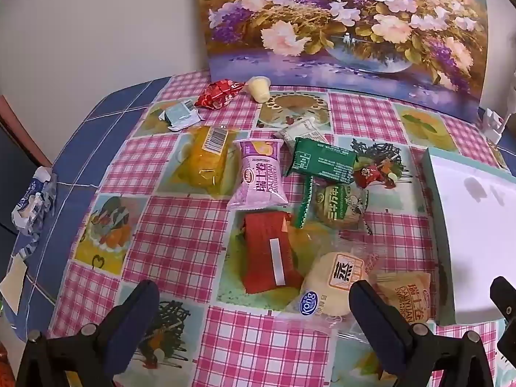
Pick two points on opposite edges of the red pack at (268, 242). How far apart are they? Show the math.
Physical size ≈ 7.4 cm
Endpoints: (265, 212), (274, 288)
Size in pixels = √((274 - 265)² + (288 - 212)²) = 77 px
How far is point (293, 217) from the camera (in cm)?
24.3
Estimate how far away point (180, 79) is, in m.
0.467
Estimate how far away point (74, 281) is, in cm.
24.5
